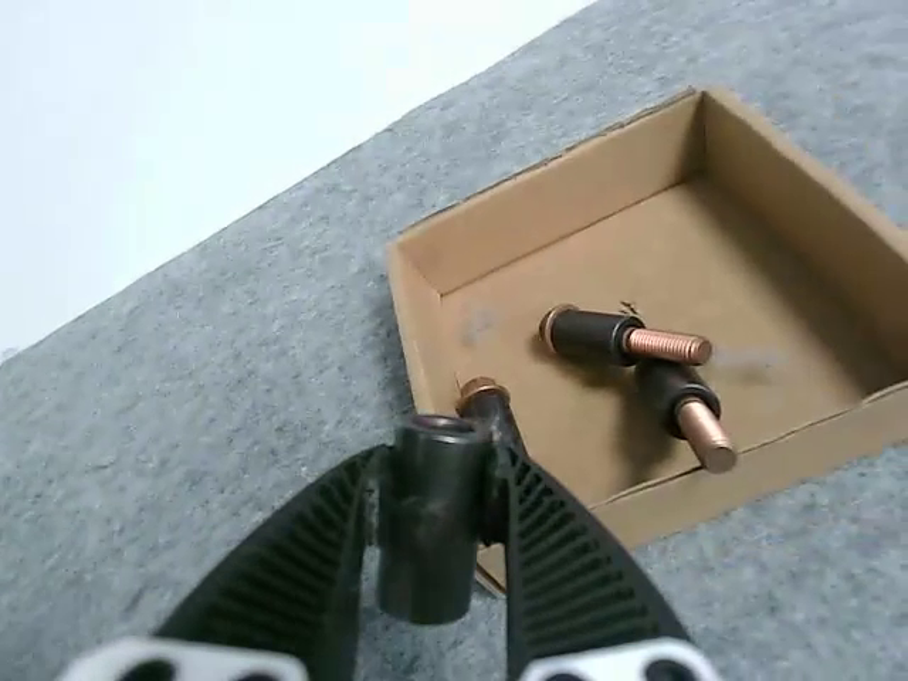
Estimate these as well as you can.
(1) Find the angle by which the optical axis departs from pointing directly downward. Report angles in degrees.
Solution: 48°
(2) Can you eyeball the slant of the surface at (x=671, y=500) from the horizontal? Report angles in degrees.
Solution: 90°
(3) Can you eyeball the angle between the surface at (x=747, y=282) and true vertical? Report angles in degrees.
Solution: 87°
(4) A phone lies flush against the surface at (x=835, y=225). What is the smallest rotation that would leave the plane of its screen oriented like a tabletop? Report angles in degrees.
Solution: 85°
